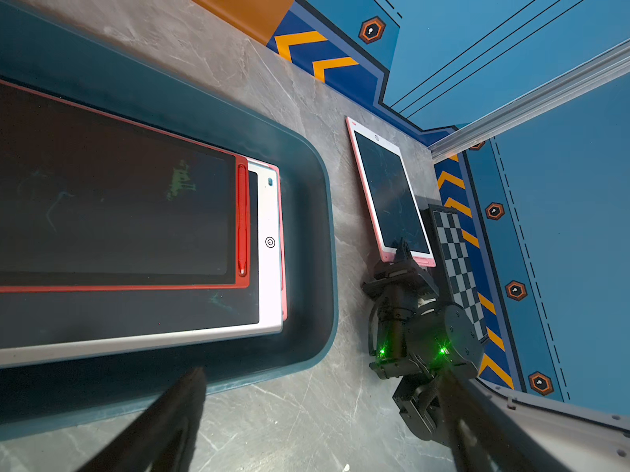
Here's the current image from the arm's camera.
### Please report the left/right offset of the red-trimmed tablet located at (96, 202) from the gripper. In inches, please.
7.3 left

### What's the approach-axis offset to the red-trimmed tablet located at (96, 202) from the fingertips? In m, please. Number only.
0.142

